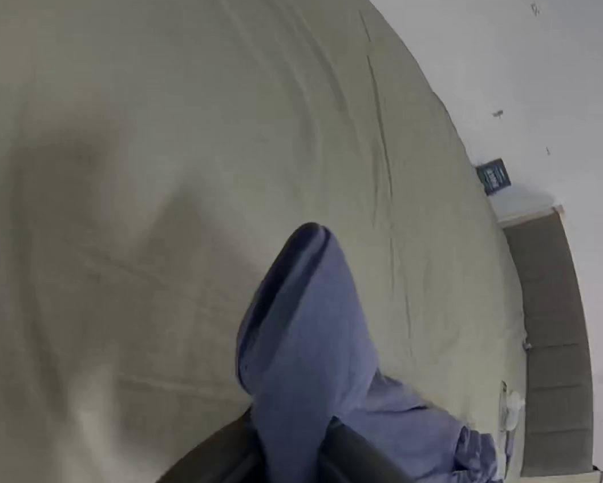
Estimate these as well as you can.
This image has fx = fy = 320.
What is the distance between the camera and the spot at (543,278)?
About 111.1 centimetres from the camera.
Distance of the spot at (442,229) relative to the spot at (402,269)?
It's about 22.4 centimetres.
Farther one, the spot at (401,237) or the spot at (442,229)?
It would be the spot at (442,229).
